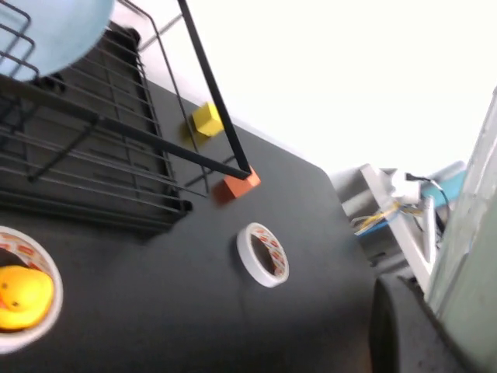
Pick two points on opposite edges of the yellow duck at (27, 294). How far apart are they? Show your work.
Real size ≈ 4.3 cm
Endpoints: (27, 268), (27, 327)
Apparent size = 327 - 268 = 59 px
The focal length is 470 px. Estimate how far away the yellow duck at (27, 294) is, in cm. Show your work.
Depth = focal length × real size / apparent size = 470 × 4.3 / 59 = 34.3 cm
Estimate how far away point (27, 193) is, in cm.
41.6
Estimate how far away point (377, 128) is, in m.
1.127
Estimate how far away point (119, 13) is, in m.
0.657
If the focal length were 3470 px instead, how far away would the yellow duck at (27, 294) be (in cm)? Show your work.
Depth = focal length × real size / apparent size = 3470 × 4.3 / 59 = 252.9 cm
